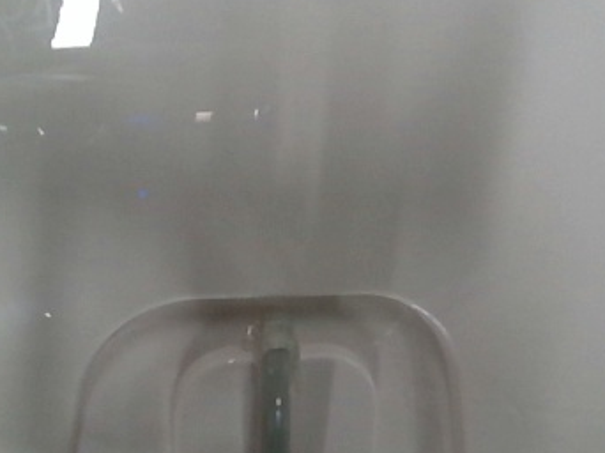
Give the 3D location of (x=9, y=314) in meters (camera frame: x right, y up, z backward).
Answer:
(-0.070, -0.021, -0.165)

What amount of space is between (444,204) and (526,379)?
0.054m

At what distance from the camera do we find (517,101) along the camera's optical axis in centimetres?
16.9

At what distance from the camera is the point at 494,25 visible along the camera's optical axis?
164 mm

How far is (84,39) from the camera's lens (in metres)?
0.155

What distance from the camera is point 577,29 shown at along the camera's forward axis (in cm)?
16.6

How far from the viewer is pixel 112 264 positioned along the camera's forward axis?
167mm

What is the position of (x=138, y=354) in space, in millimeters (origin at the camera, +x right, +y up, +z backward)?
(-41, -32, -171)

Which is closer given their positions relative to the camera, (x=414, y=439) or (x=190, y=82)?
(x=190, y=82)

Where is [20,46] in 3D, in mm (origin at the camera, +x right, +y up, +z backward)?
(-62, 40, -154)

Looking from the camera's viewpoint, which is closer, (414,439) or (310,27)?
(310,27)

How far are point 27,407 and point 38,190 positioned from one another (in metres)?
0.054

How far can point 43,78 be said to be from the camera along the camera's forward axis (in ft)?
0.512

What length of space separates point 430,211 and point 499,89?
3.4 centimetres

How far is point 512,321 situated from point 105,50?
0.399 ft

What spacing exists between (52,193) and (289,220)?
56 millimetres

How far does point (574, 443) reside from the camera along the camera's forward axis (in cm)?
18.6

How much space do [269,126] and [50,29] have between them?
5.3cm

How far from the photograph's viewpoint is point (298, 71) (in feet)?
0.530

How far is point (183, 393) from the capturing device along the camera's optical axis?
0.571ft
